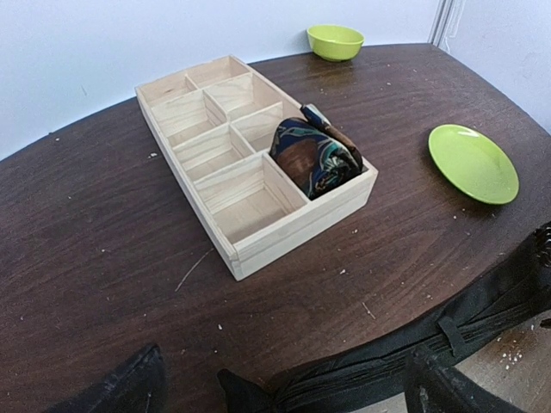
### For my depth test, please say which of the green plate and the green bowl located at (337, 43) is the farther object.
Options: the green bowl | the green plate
the green bowl

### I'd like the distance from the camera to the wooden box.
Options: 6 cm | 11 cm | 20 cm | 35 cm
35 cm

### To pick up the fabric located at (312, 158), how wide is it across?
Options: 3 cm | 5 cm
5 cm

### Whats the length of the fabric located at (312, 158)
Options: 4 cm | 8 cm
8 cm

